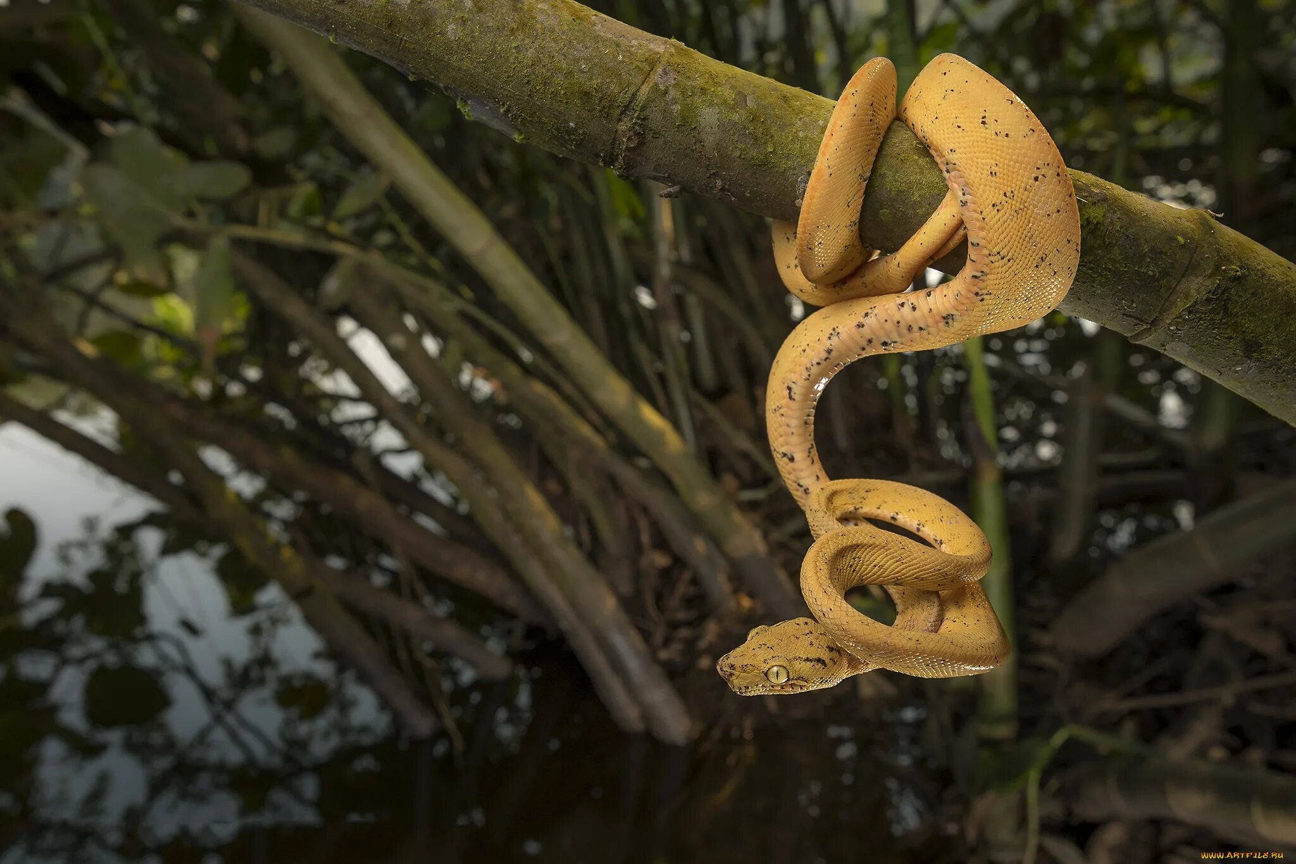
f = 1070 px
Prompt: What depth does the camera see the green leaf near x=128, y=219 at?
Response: About 111.0 cm.

